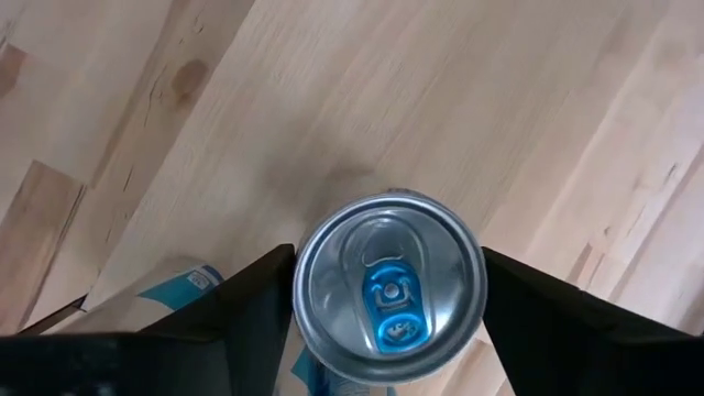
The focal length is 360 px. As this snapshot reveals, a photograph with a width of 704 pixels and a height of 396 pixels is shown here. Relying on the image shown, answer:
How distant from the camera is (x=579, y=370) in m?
0.063

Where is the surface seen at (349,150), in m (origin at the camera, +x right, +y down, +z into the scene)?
(-0.006, -0.030, 0.223)

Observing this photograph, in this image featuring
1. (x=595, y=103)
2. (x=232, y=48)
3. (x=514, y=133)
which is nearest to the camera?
(x=232, y=48)

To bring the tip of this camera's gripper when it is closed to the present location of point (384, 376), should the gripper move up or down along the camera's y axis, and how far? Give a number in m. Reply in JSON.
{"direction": "down", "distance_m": 0.028}

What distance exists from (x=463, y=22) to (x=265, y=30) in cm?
12.2

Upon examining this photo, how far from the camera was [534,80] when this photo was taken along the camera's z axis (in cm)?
22.9

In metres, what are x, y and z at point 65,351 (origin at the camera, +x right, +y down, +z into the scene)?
(-0.029, 0.015, 0.035)

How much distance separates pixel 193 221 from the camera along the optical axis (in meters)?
0.217

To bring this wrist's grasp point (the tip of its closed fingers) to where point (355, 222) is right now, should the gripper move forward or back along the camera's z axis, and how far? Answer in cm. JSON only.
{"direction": "back", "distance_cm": 1.7}

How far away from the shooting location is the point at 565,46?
0.228m

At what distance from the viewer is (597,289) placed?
11.80 inches

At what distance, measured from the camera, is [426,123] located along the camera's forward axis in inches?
8.89

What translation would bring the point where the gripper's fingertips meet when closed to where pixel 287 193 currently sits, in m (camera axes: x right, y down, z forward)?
(-0.055, -0.022, 0.112)

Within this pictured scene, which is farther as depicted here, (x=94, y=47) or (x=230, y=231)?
(x=94, y=47)

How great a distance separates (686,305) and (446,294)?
0.347 meters

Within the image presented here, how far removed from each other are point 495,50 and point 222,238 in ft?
0.683

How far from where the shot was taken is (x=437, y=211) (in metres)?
0.092

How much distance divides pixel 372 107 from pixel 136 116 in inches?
6.58

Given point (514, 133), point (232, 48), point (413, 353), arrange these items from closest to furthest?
1. point (413, 353)
2. point (232, 48)
3. point (514, 133)

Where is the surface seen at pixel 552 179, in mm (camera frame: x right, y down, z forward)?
(156, -15, 285)

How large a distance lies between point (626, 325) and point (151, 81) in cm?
28.7

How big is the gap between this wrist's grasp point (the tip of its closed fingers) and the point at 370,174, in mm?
122

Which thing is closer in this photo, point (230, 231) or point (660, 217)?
point (230, 231)

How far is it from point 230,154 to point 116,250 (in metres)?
0.090

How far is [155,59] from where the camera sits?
24.6 cm

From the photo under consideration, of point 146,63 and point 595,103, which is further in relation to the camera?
point 595,103

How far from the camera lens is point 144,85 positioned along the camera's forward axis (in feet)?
0.810
